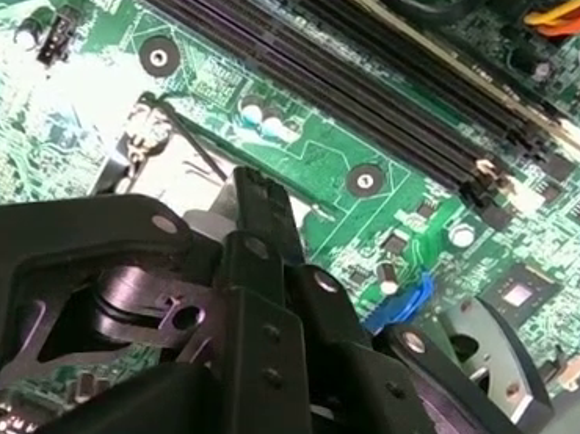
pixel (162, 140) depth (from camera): 7.5 in
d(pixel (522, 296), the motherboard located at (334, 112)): 3.9 in
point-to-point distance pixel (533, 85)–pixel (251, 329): 5.3 in
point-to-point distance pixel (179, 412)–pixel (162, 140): 4.9 in
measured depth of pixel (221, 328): 3.6 in
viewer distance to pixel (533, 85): 7.5 in
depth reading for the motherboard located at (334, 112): 7.5 in
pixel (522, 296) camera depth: 9.0 in
